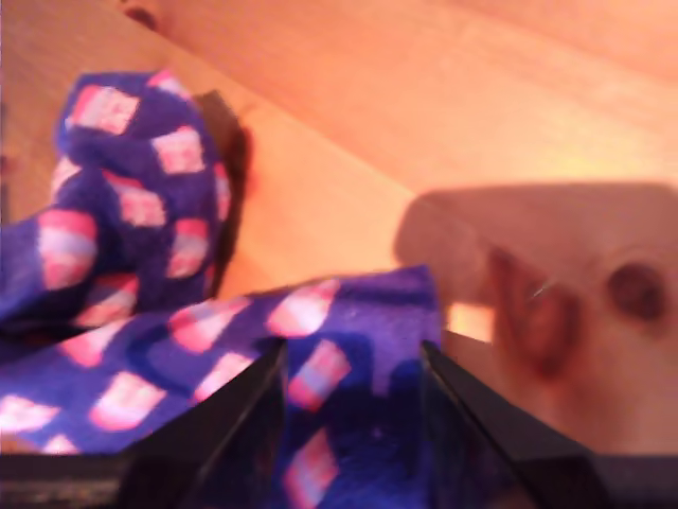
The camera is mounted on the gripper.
Camera-to-point (486, 346) range? Answer in a sentence.
Answer:
The z-distance from the camera to point (486, 346) is 14.6 cm.
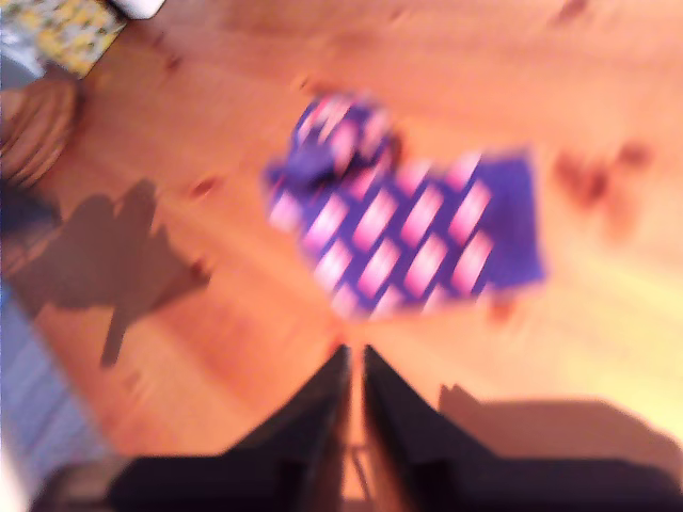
Camera-to-point (2, 276) range? Answer in a sentence.
Answer:
The z-distance from the camera to point (2, 276) is 55.5 cm.
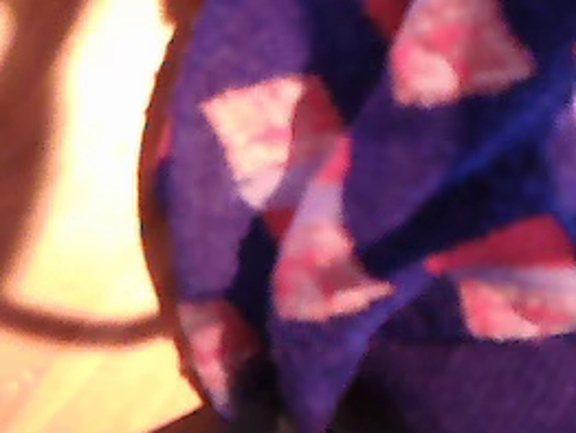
Camera-to-point (229, 343) range? Answer in a sentence.
Answer:
The z-distance from the camera to point (229, 343) is 12.3 cm.
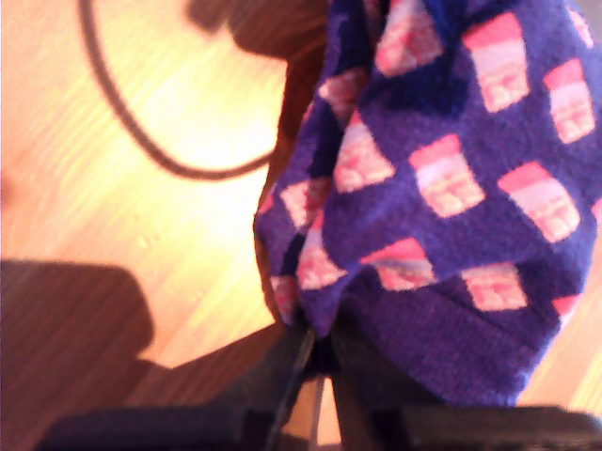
Camera-to-point (89, 302) range? Answer in a sentence.
Answer:
The z-distance from the camera to point (89, 302) is 11.4 cm.
